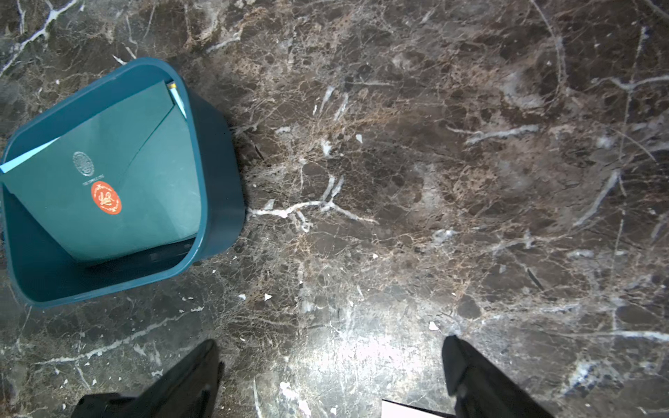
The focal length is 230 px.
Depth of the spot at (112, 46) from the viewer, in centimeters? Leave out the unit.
28.6
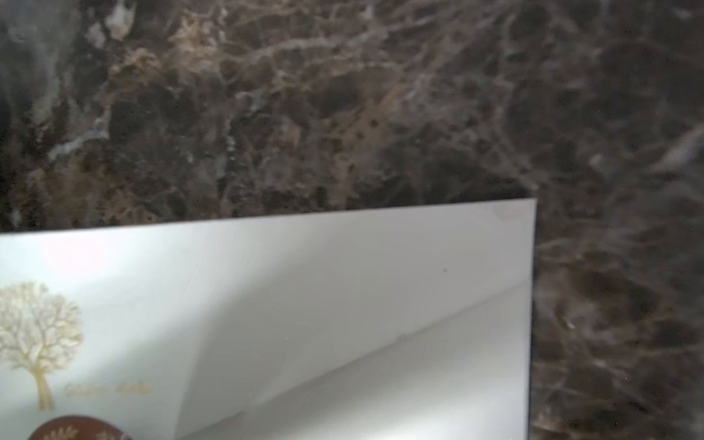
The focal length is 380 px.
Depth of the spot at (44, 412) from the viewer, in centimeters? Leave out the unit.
10.7
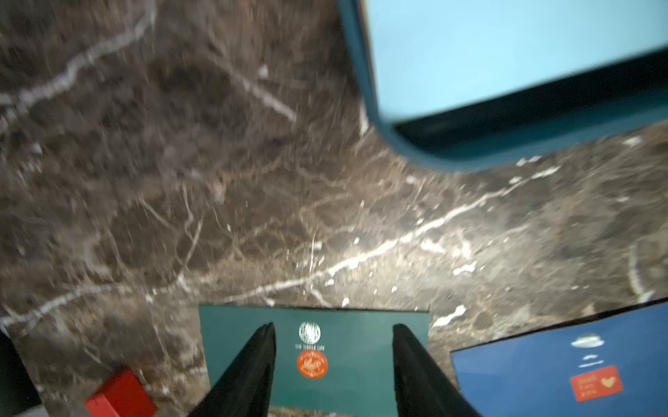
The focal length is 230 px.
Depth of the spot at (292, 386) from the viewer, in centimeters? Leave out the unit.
23.9
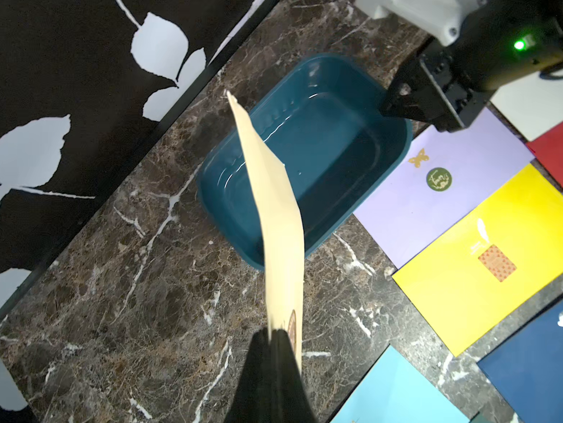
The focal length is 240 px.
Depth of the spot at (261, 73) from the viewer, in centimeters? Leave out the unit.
37.1
